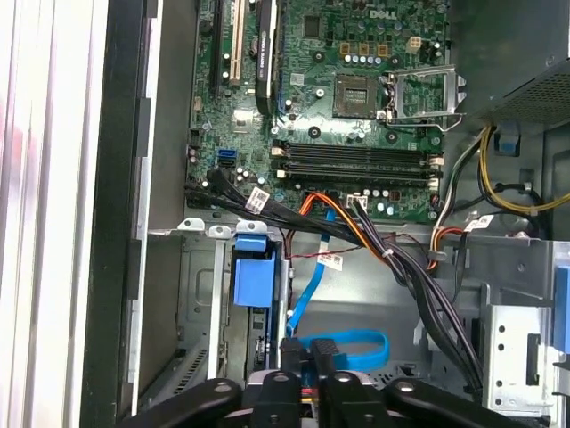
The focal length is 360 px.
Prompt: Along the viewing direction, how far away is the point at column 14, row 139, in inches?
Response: I'd estimate 14.2 in.

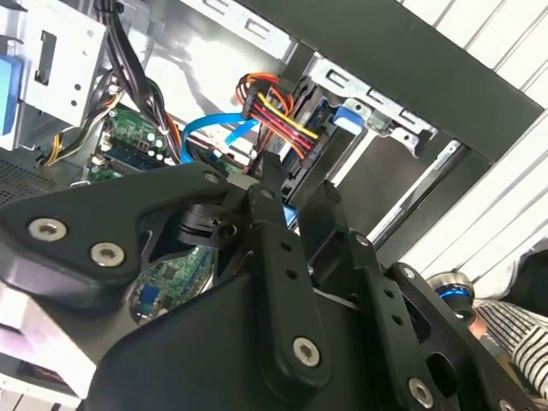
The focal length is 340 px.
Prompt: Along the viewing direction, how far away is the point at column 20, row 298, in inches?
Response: I'd estimate 2.5 in.

